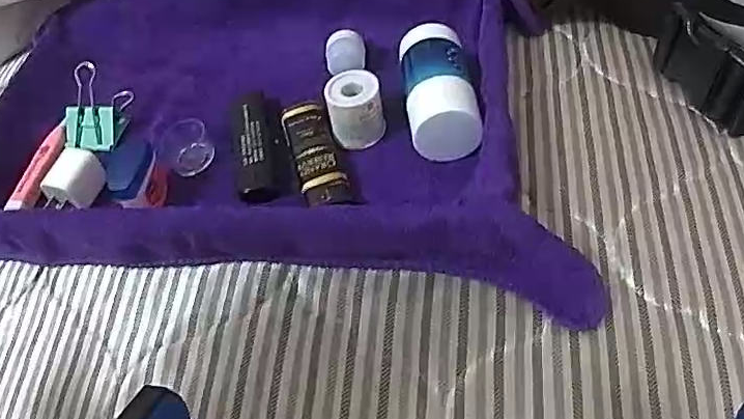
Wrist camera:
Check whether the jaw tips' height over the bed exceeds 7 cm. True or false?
true

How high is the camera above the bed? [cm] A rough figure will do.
It's 24 cm up.

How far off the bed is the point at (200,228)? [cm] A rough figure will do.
It's 4 cm up.

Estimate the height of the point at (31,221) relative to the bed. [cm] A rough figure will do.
Its height is 3 cm.

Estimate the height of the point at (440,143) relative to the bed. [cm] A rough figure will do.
It's 2 cm up.

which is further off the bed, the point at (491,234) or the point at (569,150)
It's the point at (491,234).

